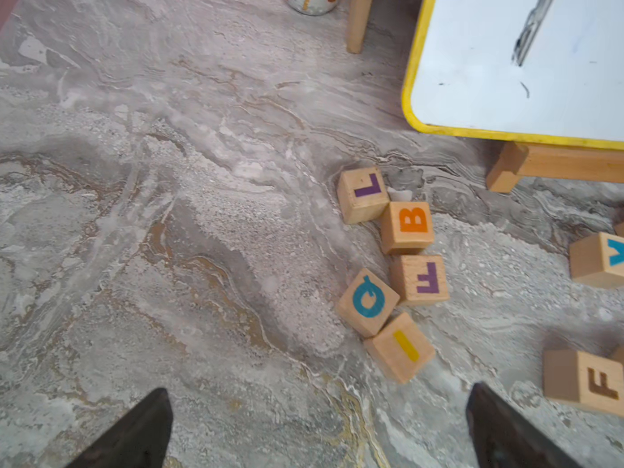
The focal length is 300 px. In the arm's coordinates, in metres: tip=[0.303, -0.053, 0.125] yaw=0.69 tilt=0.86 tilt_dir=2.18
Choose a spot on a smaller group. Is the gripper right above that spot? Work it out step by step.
Smaller group: at (397, 344)
Spot straight below the gripper: (305, 379)
Offset right in the image: about 0.055 m
Offset up in the image: about 0.019 m
Image right, in the arm's axes = (cos(yaw), sin(yaw)) = (cos(0.69), sin(0.69)) = (0.771, 0.637)
Image up, in the arm's axes = (-sin(yaw), cos(yaw)) = (-0.637, 0.771)
Move = offset right * image right + offset up * image up = 0.055 * (0.771, 0.637) + 0.019 * (-0.637, 0.771) = (0.030, 0.050) m
Target = tip + move = (0.303, -0.053) + (0.030, 0.050) = (0.333, -0.003) m
Distance to move = sqrt(0.030^2 + 0.050^2) = 0.058 m
Lined up (within 0.02 m)? 0.058 >= 0.02, so no
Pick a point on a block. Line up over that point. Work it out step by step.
Block: at (582, 379)
Spot straight below the gripper: (305, 379)
Offset right in the image: about 0.170 m
Offset up in the image: about 0.000 m
Image right, in the arm's axes = (cos(yaw), sin(yaw)) = (cos(0.69), sin(0.69)) = (0.771, 0.637)
Image up, in the arm's axes = (-sin(yaw), cos(yaw)) = (-0.637, 0.771)
Move = offset right * image right + offset up * image up = 0.170 * (0.771, 0.637) + 0.000 * (-0.637, 0.771) = (0.131, 0.108) m
Target = tip + move = (0.303, -0.053) + (0.131, 0.108) = (0.434, 0.055) m
Distance to move = sqrt(0.131^2 + 0.108^2) = 0.170 m
Lined up before the move (within 0.02 m)? 0.170 >= 0.02, so no
